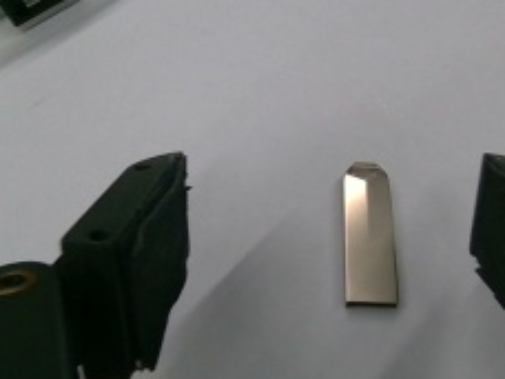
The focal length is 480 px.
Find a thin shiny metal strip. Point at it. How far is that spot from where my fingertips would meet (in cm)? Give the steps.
Where the fingertips would meet: at (340, 218), depth ~ 11.4 cm
Thin shiny metal strip: at (368, 251), depth ~ 12.0 cm
Ahead = object depth - fingertip depth = 12.0 - 11.4 = 0.6 cm
Right of the fingertips ~ 0.8 cm
Down from the fingertips ~ 0.9 cm
Total distance = sqrt(ahead**2 + right**2 + down**2) = sqrt(0.6**2 + 0.8**2 + 0.9**2) = 1.3 cm
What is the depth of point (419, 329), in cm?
11.1
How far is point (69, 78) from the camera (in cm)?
15.1
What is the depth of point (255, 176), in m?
0.133
